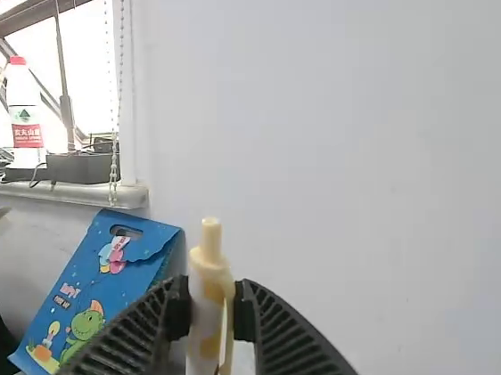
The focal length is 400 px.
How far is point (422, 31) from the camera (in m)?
0.374
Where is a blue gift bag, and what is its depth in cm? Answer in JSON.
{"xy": [98, 298], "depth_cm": 57.2}
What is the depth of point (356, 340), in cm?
44.5
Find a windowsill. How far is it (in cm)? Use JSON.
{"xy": [61, 191], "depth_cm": 69.7}
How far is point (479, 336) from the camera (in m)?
0.371
